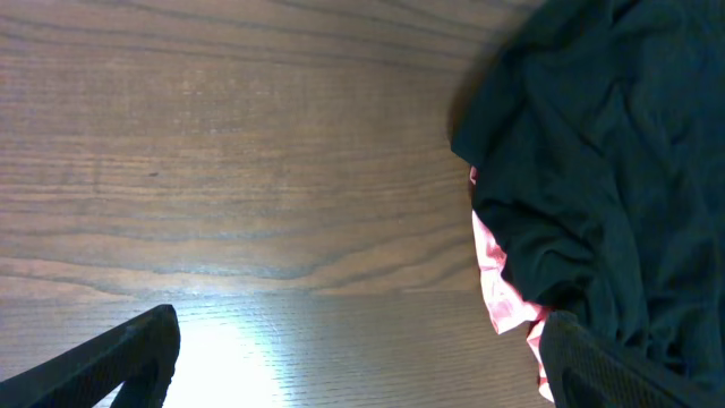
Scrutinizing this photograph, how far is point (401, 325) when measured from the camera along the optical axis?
1.037 feet

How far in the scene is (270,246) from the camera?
0.303 m

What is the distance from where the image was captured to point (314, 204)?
30.8cm

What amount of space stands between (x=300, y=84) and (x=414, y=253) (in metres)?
0.172

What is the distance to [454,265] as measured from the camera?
322mm

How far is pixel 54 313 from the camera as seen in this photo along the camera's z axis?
0.930ft

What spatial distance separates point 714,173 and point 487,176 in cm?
20.7

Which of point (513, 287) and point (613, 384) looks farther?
point (513, 287)

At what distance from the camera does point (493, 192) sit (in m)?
0.300

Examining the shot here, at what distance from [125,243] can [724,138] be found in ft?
1.701

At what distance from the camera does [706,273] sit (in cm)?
29.2

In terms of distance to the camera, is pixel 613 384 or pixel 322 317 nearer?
pixel 613 384

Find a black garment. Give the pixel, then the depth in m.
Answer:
[599, 170], 0.296 m

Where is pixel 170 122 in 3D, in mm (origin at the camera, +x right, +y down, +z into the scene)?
(-152, -64, 294)

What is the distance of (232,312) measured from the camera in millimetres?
299

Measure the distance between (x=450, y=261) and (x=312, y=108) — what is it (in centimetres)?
17.7

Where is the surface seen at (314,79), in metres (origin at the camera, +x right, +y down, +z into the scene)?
(-0.038, -0.103, 0.308)
